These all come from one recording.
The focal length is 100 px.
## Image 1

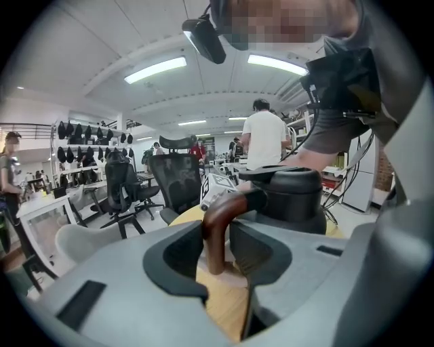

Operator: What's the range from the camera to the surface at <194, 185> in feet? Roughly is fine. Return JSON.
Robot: {"result_ft": 3}
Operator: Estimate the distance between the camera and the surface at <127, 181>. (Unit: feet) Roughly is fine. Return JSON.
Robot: {"result_ft": 4}
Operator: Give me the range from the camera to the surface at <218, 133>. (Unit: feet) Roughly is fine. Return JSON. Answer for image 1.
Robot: {"result_ft": 16}
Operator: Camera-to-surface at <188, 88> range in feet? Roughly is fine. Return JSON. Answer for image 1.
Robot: {"result_ft": 7}
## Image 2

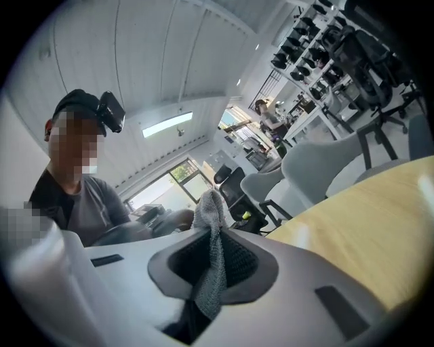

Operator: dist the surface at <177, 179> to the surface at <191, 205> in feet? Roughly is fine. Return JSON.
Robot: {"result_ft": 3}
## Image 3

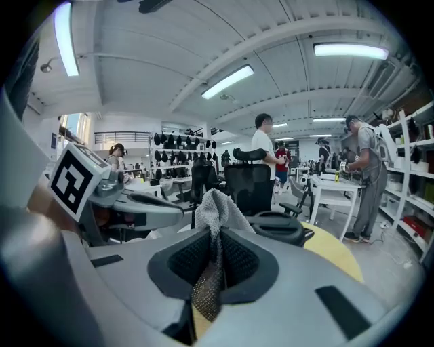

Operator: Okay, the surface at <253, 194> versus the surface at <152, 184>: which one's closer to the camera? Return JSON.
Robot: {"result": "surface at <253, 194>"}
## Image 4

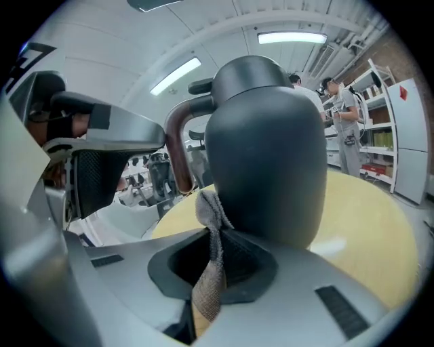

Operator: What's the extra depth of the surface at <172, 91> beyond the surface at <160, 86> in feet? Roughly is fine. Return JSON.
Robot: {"result_ft": 1}
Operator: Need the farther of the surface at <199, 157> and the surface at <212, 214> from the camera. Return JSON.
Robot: {"result": "surface at <199, 157>"}
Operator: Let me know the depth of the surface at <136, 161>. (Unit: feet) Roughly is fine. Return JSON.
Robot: {"result_ft": 7}
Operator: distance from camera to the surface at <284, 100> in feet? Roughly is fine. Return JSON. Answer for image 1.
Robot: {"result_ft": 8}
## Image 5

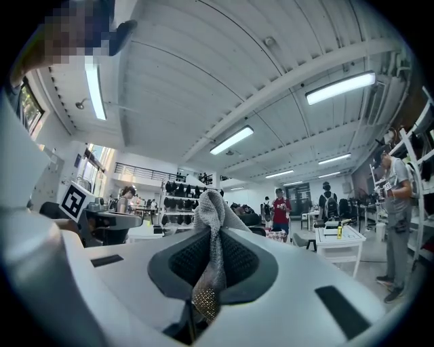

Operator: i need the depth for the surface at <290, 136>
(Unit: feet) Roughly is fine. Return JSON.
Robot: {"result_ft": 8}
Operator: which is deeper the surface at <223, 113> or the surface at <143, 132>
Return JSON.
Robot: {"result": "surface at <143, 132>"}
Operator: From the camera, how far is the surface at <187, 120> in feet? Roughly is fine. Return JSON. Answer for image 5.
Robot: {"result_ft": 7}
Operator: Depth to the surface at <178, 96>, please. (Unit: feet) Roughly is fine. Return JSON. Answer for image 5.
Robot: {"result_ft": 5}
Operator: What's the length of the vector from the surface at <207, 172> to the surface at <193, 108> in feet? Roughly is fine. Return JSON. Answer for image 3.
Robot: {"result_ft": 8}
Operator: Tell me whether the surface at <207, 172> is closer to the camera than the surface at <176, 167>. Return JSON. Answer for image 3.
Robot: {"result": true}
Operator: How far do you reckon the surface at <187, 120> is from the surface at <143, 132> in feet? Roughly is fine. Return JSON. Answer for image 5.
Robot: {"result_ft": 4}
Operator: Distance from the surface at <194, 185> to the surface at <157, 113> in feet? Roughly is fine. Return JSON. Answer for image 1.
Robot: {"result_ft": 12}
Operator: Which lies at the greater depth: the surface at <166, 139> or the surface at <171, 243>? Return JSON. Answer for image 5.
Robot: {"result": "surface at <166, 139>"}
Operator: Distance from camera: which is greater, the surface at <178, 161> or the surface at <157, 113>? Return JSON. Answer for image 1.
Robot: {"result": "surface at <157, 113>"}
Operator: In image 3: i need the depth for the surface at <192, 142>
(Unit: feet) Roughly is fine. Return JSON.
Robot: {"result_ft": 10}
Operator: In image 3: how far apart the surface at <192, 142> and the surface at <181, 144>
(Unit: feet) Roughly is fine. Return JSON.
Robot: {"result_ft": 1}
